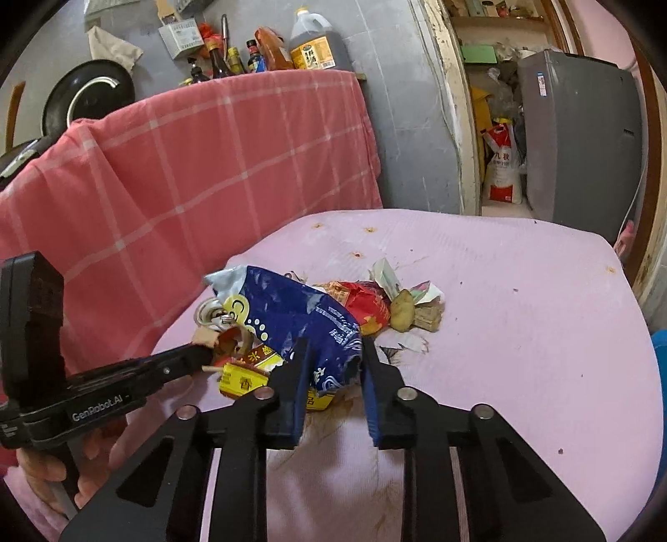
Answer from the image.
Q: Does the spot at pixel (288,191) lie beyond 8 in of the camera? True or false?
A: True.
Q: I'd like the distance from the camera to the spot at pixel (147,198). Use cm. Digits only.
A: 20.7
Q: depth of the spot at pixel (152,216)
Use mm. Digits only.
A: 219
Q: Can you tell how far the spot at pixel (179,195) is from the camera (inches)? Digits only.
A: 9.5
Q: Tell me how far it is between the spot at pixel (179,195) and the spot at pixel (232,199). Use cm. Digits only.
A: 7.9
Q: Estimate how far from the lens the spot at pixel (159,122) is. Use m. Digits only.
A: 0.187
